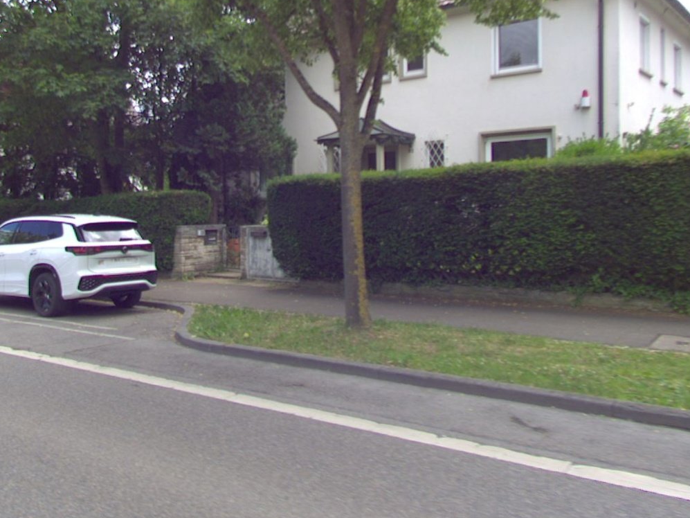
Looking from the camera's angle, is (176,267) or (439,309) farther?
(176,267)

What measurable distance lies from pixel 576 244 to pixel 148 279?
6501 mm

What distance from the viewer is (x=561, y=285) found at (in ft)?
35.4

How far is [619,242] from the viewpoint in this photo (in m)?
9.95

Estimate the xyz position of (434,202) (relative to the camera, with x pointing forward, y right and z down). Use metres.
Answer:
(11.50, 1.40, -0.90)

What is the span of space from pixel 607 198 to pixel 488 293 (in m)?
2.30

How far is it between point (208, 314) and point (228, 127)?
750cm

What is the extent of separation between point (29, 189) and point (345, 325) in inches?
867

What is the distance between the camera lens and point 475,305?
10988 millimetres

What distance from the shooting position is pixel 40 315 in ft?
34.9

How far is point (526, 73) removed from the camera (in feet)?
58.4

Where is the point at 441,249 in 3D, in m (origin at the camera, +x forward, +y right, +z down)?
(11.44, 1.50, -0.15)

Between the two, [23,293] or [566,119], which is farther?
[566,119]

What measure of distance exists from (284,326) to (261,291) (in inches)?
158

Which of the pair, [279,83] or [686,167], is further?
[279,83]

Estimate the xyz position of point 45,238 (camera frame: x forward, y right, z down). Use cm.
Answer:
(1067, -488, -30)

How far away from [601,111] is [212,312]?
10703 mm

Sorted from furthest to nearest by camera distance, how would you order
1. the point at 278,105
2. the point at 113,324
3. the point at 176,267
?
the point at 278,105
the point at 176,267
the point at 113,324

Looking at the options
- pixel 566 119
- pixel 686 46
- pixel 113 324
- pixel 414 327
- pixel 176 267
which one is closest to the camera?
pixel 414 327

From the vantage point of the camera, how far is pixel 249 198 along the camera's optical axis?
23217 mm

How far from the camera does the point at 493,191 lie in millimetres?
10805

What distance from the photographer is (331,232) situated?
12417 millimetres

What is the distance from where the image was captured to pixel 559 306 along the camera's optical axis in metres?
10.7
